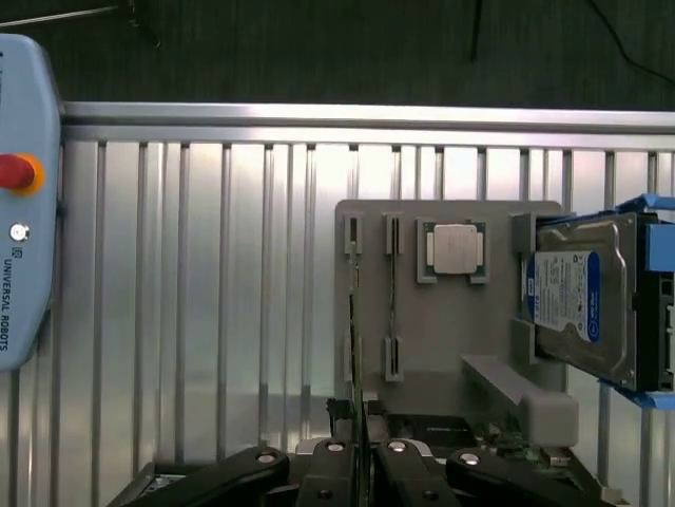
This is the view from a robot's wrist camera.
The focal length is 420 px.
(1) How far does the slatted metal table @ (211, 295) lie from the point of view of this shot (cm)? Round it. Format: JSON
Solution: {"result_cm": 39}
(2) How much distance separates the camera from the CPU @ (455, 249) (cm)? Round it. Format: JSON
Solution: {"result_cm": 36}
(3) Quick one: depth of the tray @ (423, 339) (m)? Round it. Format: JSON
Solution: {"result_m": 0.38}
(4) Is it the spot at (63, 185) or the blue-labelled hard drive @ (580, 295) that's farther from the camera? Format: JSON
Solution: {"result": "spot at (63, 185)"}
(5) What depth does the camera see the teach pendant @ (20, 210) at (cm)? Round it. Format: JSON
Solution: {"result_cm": 36}
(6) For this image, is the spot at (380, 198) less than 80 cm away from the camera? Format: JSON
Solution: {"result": true}
